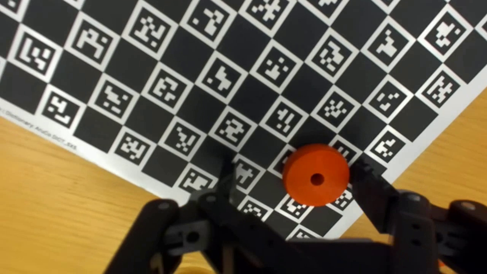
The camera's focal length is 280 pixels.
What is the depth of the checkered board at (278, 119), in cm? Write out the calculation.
Physical size ≈ 23.9 cm
Endpoints: (8, 119), (453, 119)
Size in the image = 453 − 8 = 445 px
Distance from the camera = focal length × physical size / size in the image = 280 × 23.9 / 445 = 15.0 cm
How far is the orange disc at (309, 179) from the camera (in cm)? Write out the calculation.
Physical size ≈ 3.6 cm
Endpoints: (290, 195), (341, 155)
Size in the image = √((341 − 290)² + (195 − 155)²) = 65 px
Distance from the camera = focal length × physical size / size in the image = 280 × 3.6 / 65 = 15.5 cm
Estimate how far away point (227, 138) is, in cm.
15.4
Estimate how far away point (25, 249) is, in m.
0.178
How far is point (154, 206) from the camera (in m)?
0.111
